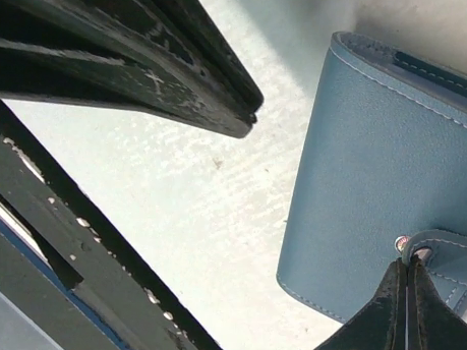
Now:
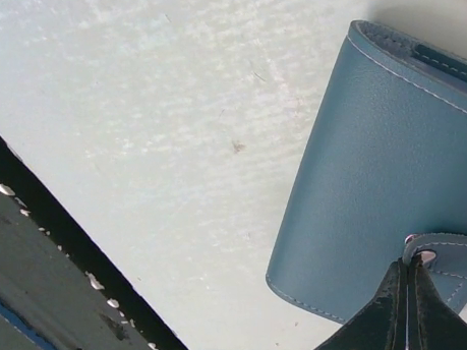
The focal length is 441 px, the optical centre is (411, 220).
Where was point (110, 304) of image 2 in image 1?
[166, 317]
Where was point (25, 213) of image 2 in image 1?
[98, 240]
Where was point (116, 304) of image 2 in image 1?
[170, 317]
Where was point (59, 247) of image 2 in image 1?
[123, 268]
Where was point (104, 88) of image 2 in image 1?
[122, 129]
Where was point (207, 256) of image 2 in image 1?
[222, 267]
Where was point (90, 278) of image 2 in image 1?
[148, 293]
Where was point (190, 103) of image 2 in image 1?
[177, 131]
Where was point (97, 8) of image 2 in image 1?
hidden
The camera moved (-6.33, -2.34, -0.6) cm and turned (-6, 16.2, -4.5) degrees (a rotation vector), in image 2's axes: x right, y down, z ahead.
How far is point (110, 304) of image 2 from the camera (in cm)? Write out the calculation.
Match in image 1: (166, 317)
Lens distortion: small
With the camera's turn undone = (166, 317) rotated by (6, -16.2, 4.5) degrees = (-34, 257)
Shift in x = -34 - 110 = -144 px
Pixels from centre = -34 - 411 = -445 px
Depth = (focal length * move right - pixels from centre * move ahead) / shift = (441 * (-6.33) - (-445) * (-0.6)) / (-144) = (-2791.53 - 267) / (-144) = -3058.53 / (-144) = 21.2 cm
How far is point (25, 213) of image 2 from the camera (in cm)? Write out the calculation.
Match in image 1: (98, 240)
Lens distortion: too large to triangulate
Estimated depth ≈ 18.0 cm
